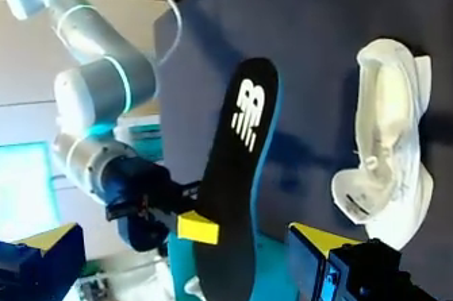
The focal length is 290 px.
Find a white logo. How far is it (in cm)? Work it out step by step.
Position in the image: (250, 96)
Opposite edges: (241, 138), (254, 86)
Apparent size = √((254 − 241)² + (138 − 86)²) = 54 px
Actual size ≈ 4.6 cm
Distance from the camera = focal length × actual size / apparent size = 290 × 4.6 / 54 = 24.7 cm
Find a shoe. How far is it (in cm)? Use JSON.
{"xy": [386, 195], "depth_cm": 24.9}
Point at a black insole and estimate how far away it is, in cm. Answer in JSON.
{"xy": [226, 262], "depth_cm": 24.1}
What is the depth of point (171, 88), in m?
0.98
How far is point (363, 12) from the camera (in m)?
0.36
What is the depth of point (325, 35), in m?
0.43
